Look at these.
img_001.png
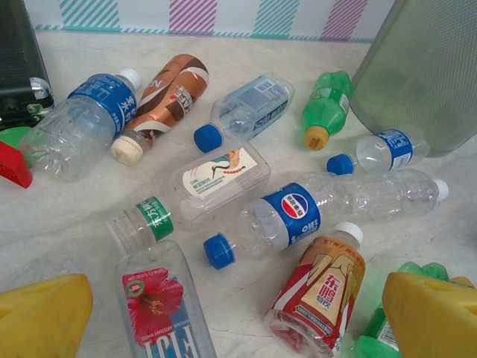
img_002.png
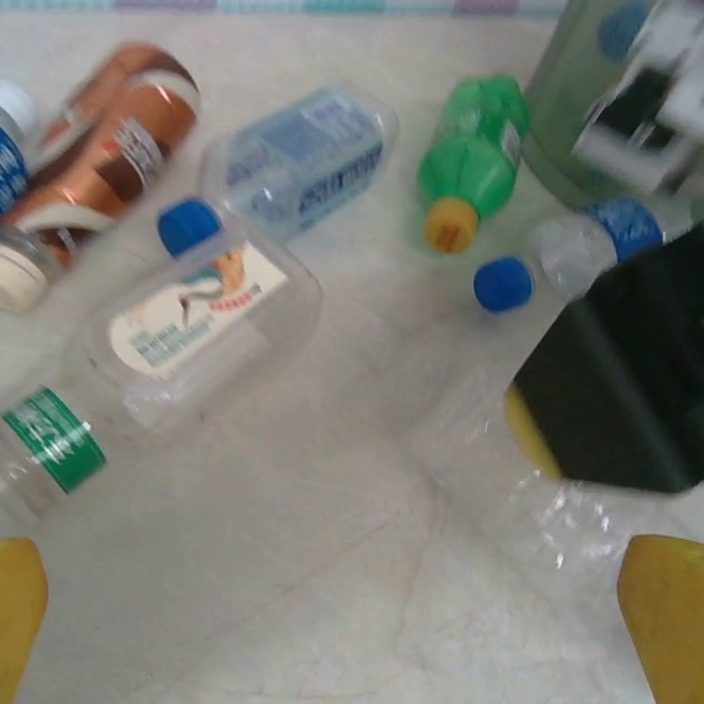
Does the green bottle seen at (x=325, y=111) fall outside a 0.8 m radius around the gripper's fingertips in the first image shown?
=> No
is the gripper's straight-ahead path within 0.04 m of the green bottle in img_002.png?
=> No
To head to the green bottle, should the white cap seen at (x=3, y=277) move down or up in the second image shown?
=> Up
